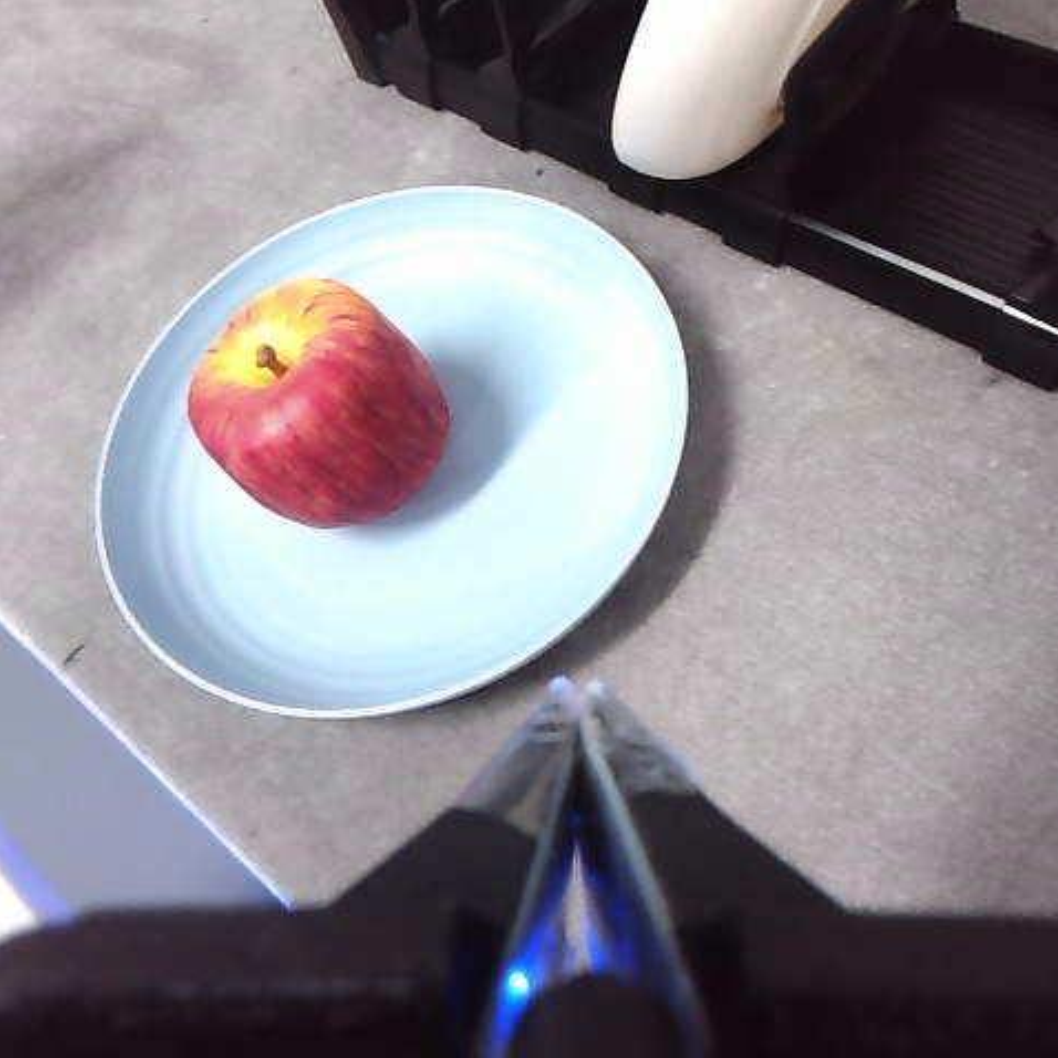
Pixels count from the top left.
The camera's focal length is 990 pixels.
Operator: Planning a pinch grasp on the apple at 322,403: how wide is it? I need it in millimeters.
Robot: Around 75 mm.
Operator: Not the length, the width: how wide is the plate at 521,485? I need it in millimeters.
Robot: Around 197 mm.
Operator: Out of the apple at 322,403 and the rack at 917,195, which one is the farther away?
Robot: The rack.
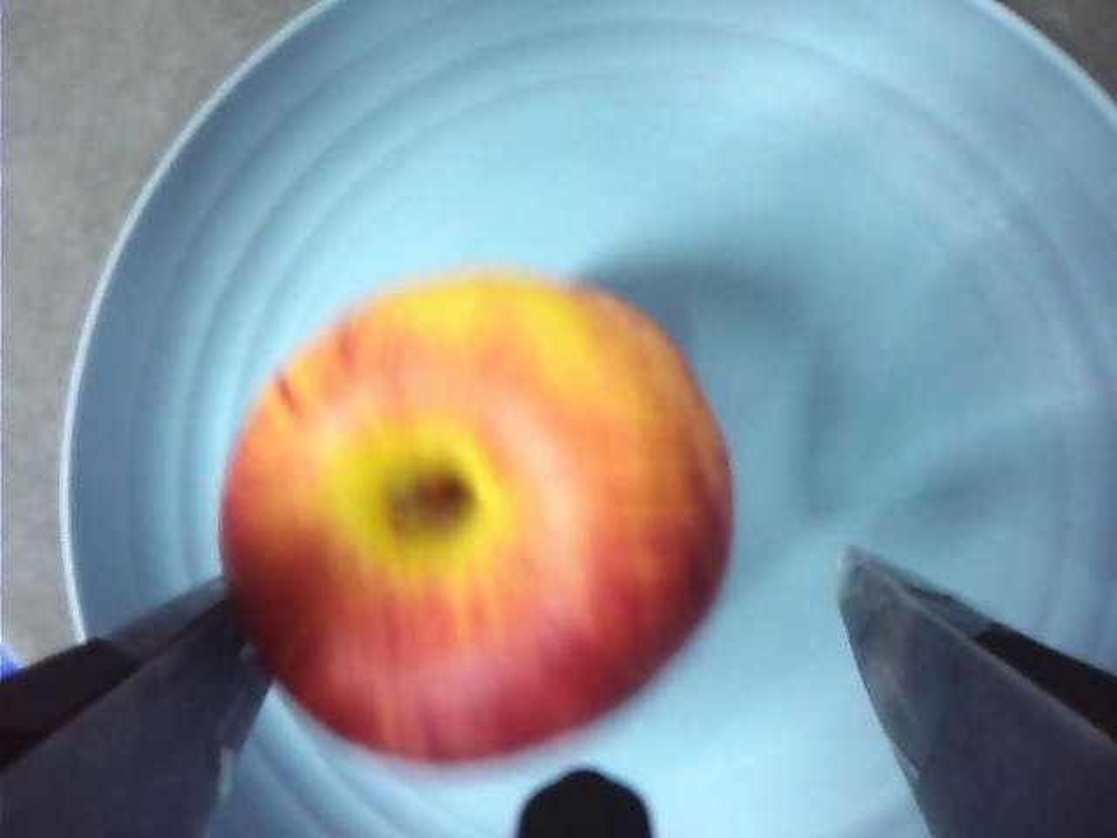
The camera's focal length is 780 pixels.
Operator: Out of the plate at 873,264 and the apple at 473,543, which one is the farther away?
Robot: The plate.
